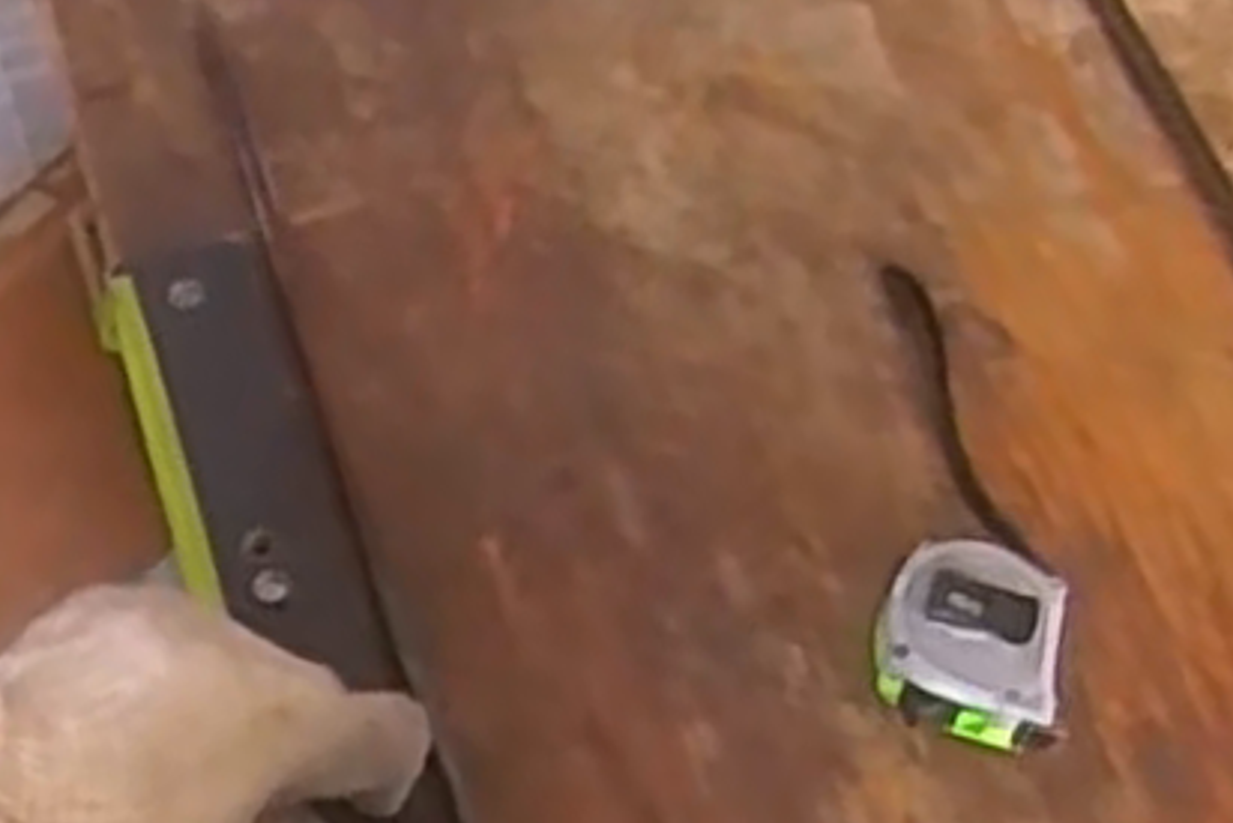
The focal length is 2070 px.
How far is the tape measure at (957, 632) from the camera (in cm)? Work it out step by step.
Edges: (968, 538), (970, 745)
True size ~ 6.4 cm
Size in the image = sqrt((970 - 968)**2 + (745 - 538)**2) = 207 px
Distance from the camera = focal length * true size / size in the image = 2070 * 6.4 / 207 = 64.0 cm
